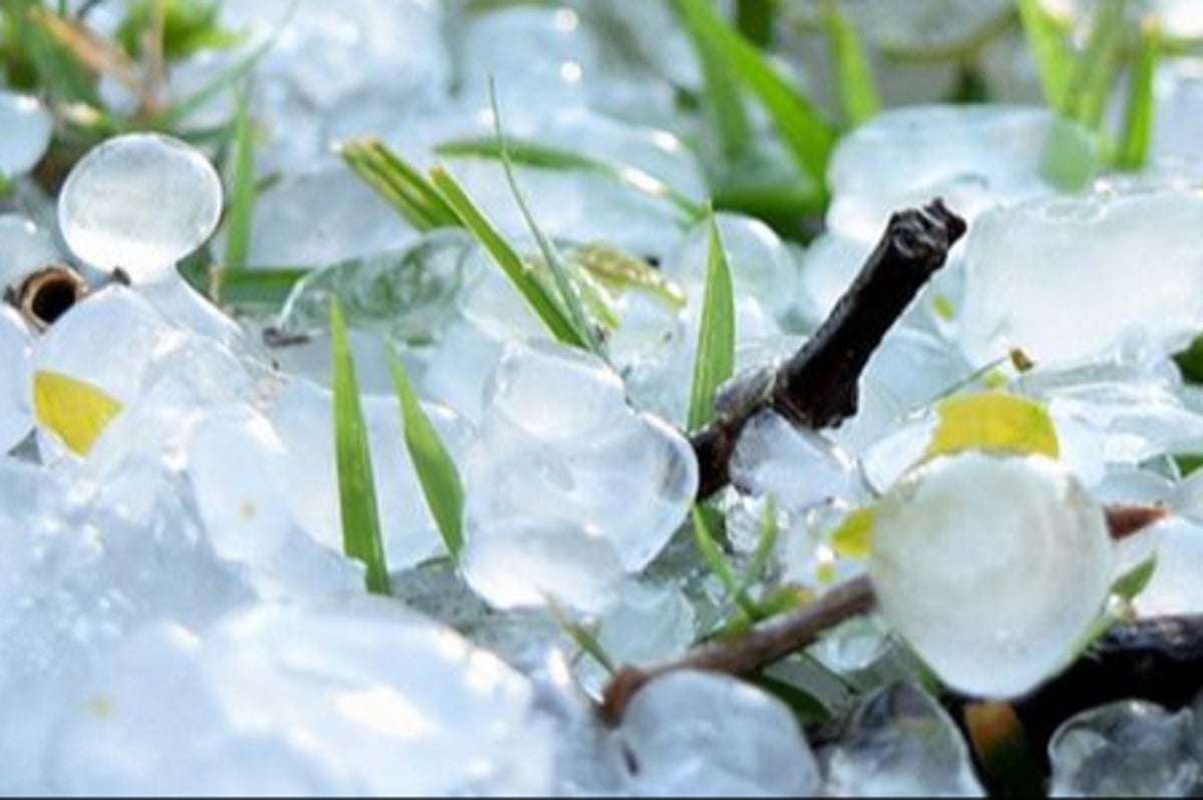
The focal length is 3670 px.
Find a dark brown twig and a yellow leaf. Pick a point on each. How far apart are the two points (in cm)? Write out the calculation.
Dark brown twig: pixel (799, 631), depth ~ 25.7 cm
Yellow leaf: pixel (992, 426), depth ~ 27.3 cm
Gap across the image ~ 2.1 cm
Depth gap = 27.3 - 25.7 = 1.6 cm
Straight-line distance = sqrt(gap across the image**2 + depth gap**2) = sqrt(2.1**2 + 1.6**2) = 2.6 cm
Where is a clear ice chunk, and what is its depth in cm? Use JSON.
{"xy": [575, 461], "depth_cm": 28.4}
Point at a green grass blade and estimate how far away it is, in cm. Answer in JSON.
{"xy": [354, 463], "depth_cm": 28.7}
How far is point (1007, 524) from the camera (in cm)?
24.7
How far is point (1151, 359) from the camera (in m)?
0.333
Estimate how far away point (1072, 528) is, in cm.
24.8
